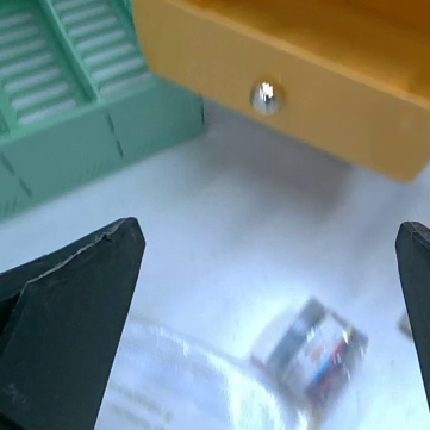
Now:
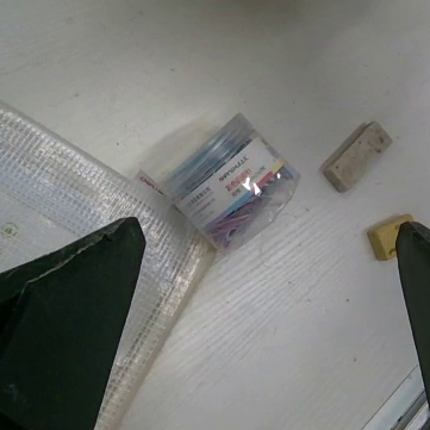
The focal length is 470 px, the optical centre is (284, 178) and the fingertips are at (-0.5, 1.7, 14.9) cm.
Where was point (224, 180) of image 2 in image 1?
[308, 352]
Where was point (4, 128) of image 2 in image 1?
[159, 340]
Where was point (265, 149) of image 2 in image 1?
[335, 321]
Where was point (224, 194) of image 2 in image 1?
[310, 364]
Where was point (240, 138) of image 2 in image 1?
[316, 316]
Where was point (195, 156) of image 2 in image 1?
[286, 336]
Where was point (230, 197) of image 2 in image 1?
[314, 365]
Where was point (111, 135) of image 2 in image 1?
[229, 331]
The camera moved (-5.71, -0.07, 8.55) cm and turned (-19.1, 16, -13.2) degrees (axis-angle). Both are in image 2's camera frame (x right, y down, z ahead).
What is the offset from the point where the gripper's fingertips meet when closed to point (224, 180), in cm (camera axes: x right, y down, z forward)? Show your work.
Match in image 1: (308, 352)
Lens distortion: small
Corrected for the turn = (308, 352) rotated by (19.1, -16, 13.2) degrees = (156, 177)
Shift in x = 156 - 224 = -68 px
Pixels from centre = 156 - 284 = -128 px
Depth = (focal length * move right - pixels from centre * move ahead) / shift = (470 * (-5.71) - (-128) * 8.55) / (-68) = (-2683.7 - (-1094.4)) / (-68) = -1589.3 / (-68) = 23.4 cm
Right of the camera = (x - centre x) * depth / focal length = (224 - 284) * 23.4 / 470 = -3.0 cm
Down from the camera = (y - centre y) * depth / focal length = (180 - 178) * 23.4 / 470 = 0.1 cm
From the fingertips = (right, down, depth) - fingertips = (-3.0, 0.1, 23.4) - (-0.5, 1.7, 14.9) = (-2.5, -1.6, 8.5) cm
Would the fingertips close on that exact spot? no
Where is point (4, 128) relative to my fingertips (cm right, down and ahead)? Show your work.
Match in image 1: (159, 340)
Lens distortion: small, but there's too little parallax to triangulate reliably
Estimated depth ≈ 23.7 cm
Right of the camera ≈ -14.3 cm
Down from the camera ≈ -2.6 cm
From the fingertips = (right, down, depth) - fingertips = (-14.3, -2.6, 23.7) - (-0.5, 1.7, 14.9) = (-13.8, -4.3, 8.8) cm
Would the fingertips close on that exact spot? no
